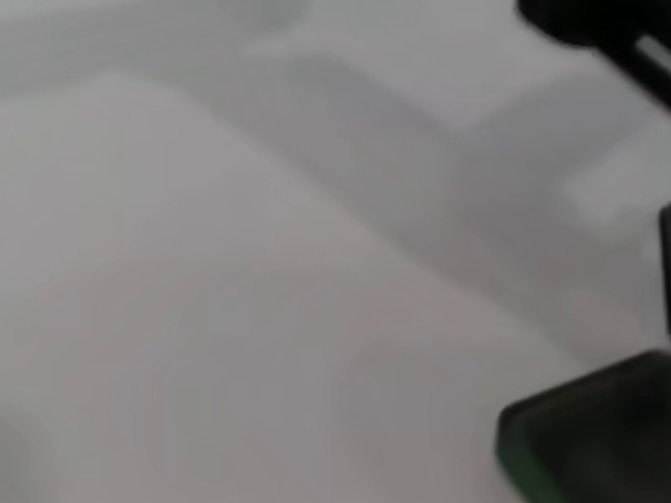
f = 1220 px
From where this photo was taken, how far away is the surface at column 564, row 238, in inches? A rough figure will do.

about 16 in

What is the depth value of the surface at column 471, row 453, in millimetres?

about 339 mm

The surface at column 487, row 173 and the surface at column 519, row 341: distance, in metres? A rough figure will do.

about 0.08 m

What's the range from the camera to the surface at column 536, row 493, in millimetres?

about 322 mm

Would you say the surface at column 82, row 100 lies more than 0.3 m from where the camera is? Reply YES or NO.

YES

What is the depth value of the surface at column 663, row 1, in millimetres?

about 206 mm

